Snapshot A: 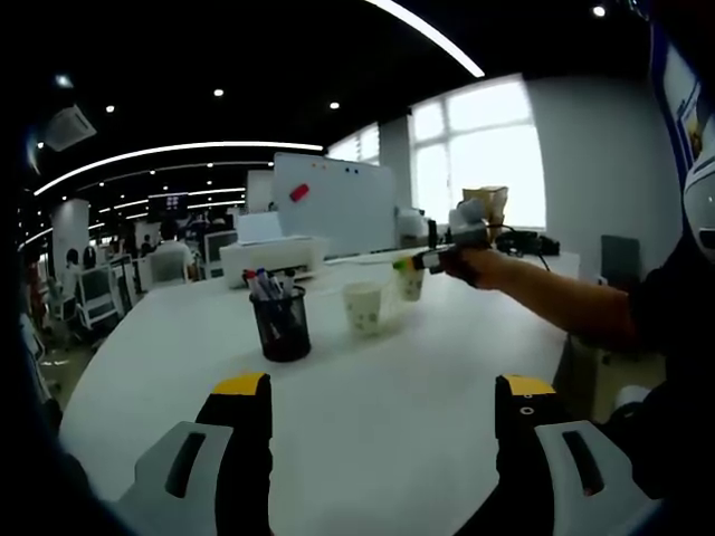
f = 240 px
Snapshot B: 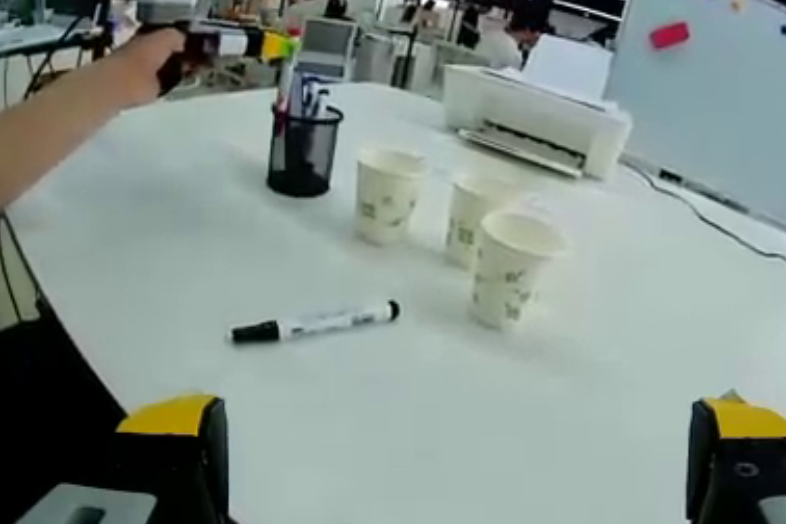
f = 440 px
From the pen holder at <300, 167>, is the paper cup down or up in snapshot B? Down.
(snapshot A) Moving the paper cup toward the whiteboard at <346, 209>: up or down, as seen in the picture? Up.
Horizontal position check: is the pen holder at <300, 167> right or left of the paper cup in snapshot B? Left.
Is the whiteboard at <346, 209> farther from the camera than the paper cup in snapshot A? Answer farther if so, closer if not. Farther.
